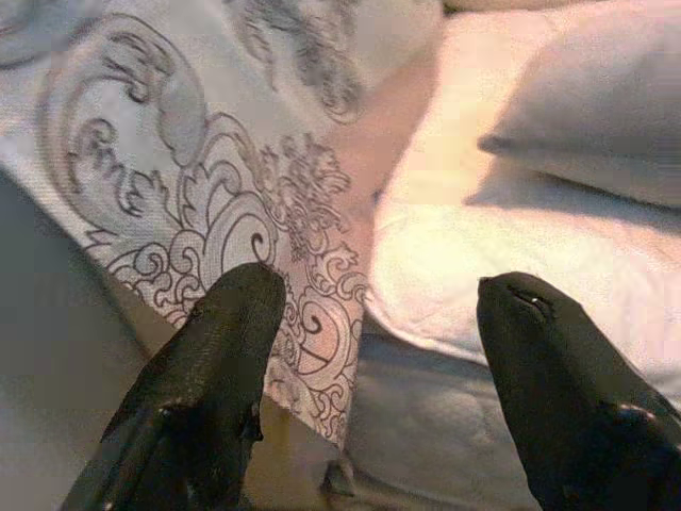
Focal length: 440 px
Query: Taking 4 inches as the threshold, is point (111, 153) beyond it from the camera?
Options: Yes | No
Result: Yes
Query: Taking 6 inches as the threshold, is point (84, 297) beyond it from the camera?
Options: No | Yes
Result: Yes
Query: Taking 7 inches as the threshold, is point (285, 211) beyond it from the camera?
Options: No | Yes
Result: Yes
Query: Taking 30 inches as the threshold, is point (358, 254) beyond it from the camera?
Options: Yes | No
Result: No
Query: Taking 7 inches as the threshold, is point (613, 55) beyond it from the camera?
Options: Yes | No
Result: Yes
